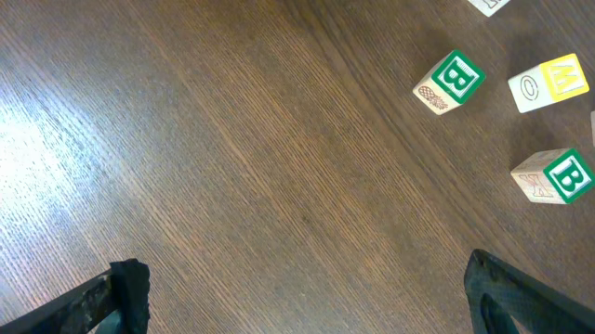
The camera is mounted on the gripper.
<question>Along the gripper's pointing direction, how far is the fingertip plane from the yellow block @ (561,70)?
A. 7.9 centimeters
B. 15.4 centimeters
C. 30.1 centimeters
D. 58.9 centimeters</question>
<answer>B</answer>
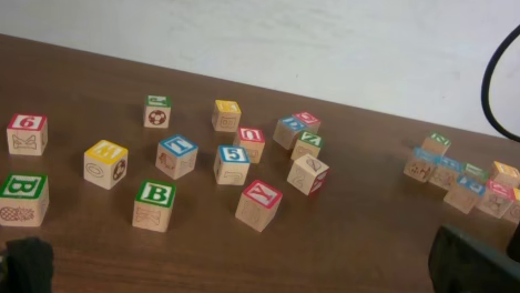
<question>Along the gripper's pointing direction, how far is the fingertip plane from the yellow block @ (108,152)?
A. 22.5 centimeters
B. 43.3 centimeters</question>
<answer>A</answer>
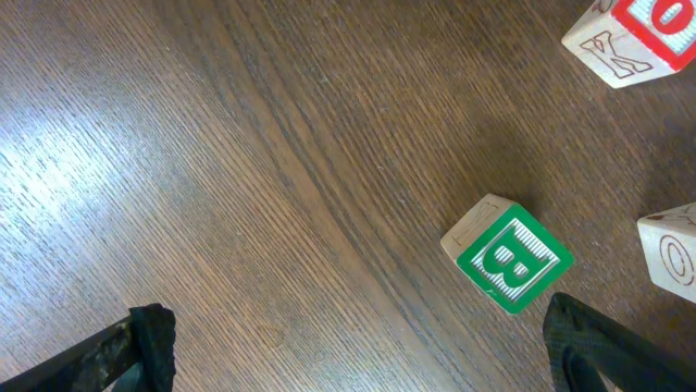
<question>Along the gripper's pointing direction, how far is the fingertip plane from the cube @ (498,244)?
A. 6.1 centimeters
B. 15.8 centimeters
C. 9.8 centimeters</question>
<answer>A</answer>
